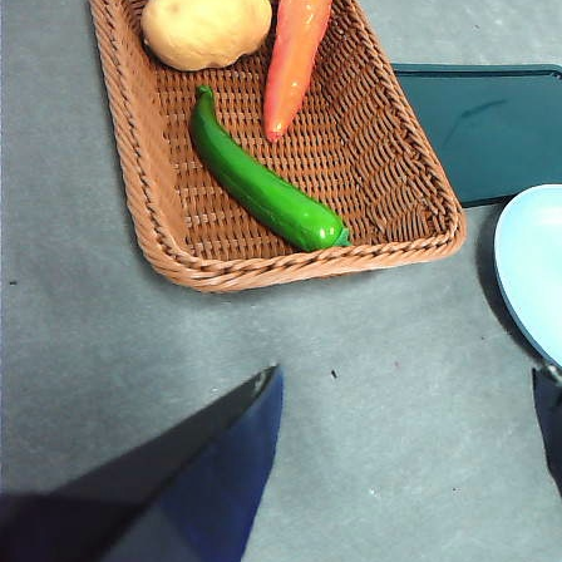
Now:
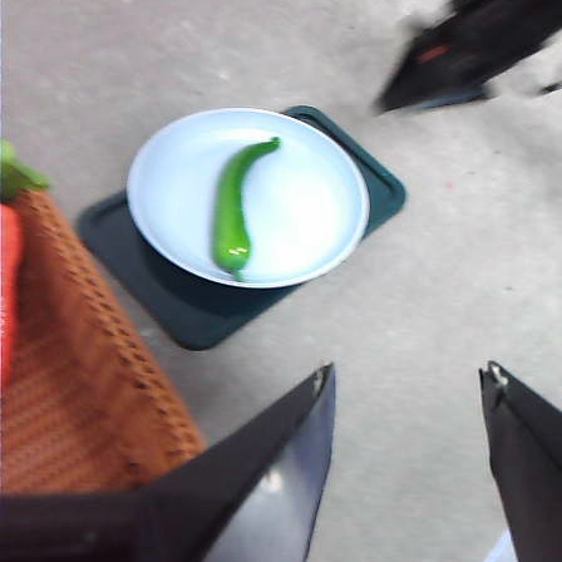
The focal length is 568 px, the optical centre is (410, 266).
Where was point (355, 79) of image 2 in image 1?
out of view
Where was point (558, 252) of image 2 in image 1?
out of view
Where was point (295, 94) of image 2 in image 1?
[553, 60]
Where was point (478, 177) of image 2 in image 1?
out of view
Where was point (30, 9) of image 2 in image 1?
out of view
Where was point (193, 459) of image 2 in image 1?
on the gripper
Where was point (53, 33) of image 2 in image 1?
out of view
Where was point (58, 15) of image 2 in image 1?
out of view
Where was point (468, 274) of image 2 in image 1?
out of view
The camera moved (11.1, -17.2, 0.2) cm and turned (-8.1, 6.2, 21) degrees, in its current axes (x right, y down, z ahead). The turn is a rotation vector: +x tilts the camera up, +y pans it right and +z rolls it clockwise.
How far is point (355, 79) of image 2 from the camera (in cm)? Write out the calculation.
In image 1: out of view, so can't triangulate
Depth by eye: about 66.7 cm
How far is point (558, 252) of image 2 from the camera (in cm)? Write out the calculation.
In image 1: out of view, so can't triangulate
Depth by eye: about 60.0 cm
